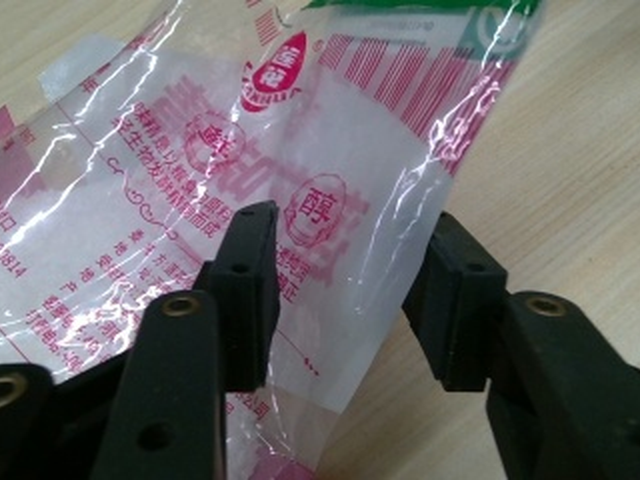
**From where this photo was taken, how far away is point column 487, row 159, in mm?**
150

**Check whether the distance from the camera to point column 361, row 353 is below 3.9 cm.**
no

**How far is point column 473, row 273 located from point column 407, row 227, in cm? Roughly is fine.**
2

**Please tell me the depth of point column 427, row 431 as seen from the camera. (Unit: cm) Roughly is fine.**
12

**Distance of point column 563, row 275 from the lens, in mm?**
130

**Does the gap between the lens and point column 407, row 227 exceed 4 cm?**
yes

